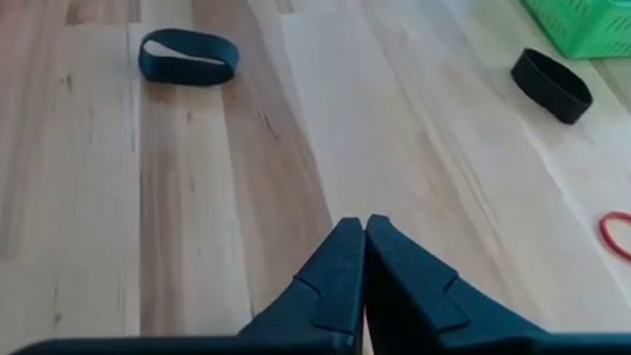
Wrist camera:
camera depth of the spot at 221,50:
0.26m
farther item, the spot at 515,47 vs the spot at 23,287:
the spot at 515,47
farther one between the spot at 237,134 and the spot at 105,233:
the spot at 237,134
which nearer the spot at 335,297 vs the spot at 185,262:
the spot at 335,297
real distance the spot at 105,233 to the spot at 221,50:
0.11m
